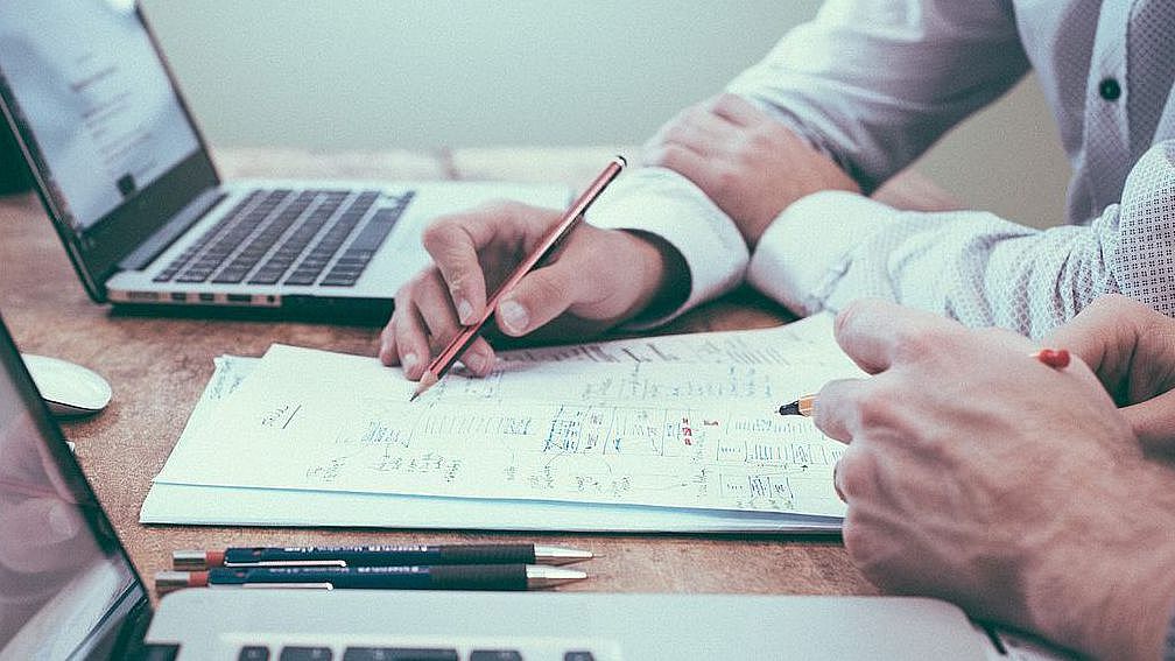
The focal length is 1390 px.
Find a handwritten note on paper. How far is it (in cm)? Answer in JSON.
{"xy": [529, 428], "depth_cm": 52.6}
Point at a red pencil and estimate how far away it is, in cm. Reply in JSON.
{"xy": [518, 274], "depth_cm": 58.7}
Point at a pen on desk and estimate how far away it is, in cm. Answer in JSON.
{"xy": [374, 578], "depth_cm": 44.4}
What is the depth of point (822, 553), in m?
0.47
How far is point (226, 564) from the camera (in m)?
0.45
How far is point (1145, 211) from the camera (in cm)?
54.4
